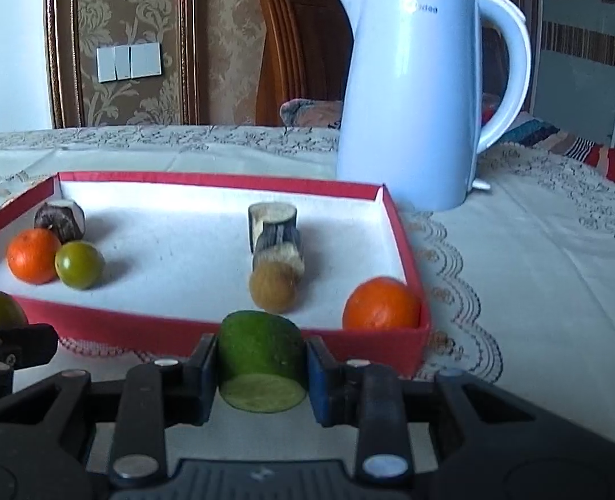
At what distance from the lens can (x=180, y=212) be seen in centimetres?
36.9

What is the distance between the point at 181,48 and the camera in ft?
3.399

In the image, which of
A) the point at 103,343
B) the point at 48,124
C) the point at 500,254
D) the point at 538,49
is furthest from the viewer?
the point at 538,49

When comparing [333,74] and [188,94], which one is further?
[333,74]

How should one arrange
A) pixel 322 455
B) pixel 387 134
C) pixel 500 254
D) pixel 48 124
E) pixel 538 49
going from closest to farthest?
pixel 322 455, pixel 500 254, pixel 387 134, pixel 48 124, pixel 538 49

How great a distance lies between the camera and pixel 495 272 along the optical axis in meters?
0.319

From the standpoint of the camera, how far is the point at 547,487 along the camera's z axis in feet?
0.161

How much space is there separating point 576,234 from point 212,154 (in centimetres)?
44.7

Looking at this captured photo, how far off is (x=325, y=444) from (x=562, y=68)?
12.310 ft

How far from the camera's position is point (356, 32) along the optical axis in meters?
0.400

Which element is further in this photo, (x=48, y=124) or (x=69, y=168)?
(x=48, y=124)

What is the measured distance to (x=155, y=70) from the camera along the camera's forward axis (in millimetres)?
1007

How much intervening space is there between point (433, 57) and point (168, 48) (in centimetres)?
88.7

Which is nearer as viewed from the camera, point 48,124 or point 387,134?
point 387,134

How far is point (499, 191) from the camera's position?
0.487 metres

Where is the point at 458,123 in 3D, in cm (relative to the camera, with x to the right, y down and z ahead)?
(15.4, -12.4, 39.6)

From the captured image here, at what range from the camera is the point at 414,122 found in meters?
0.392

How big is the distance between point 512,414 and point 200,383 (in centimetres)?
7.2

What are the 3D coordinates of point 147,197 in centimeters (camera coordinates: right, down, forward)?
(-14.7, -4.8, 37.1)

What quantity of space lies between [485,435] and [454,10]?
39.4 centimetres

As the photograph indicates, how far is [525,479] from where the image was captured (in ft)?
0.169

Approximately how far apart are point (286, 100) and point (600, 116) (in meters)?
2.942

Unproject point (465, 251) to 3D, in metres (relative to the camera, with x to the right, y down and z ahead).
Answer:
(0.134, 0.002, 0.345)
